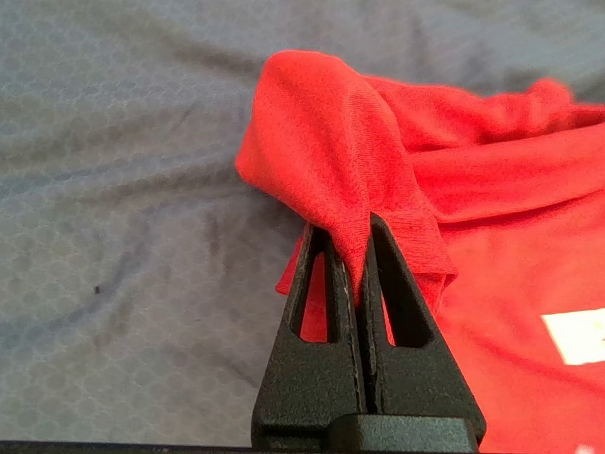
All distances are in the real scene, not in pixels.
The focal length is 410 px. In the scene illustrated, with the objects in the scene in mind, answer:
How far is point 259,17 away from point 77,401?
7.66 inches

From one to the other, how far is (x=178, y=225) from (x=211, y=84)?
71 mm

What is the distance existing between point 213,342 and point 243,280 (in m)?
0.029

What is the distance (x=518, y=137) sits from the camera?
198 millimetres

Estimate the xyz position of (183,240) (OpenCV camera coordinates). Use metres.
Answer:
(-0.052, 0.006, 0.179)

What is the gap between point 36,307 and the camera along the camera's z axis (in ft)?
0.536

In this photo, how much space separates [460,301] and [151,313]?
133 millimetres

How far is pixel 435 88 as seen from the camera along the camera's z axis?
7.50 inches

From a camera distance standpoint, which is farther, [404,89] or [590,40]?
[590,40]

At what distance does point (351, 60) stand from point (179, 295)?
0.476ft

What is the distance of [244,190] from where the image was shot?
0.626 feet

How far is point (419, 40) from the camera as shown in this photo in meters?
0.223

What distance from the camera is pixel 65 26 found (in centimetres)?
19.0

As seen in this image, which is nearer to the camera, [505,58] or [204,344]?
[204,344]

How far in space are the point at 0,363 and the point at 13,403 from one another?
0.62 inches

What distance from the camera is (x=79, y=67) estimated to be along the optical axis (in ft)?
0.611

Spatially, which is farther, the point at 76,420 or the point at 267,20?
the point at 267,20

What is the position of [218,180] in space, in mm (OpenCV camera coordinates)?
(-38, -21, 189)

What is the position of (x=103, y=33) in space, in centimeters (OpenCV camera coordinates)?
(-9.3, -9.1, 19.3)

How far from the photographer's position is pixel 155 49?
0.196m

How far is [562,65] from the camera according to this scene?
234 mm
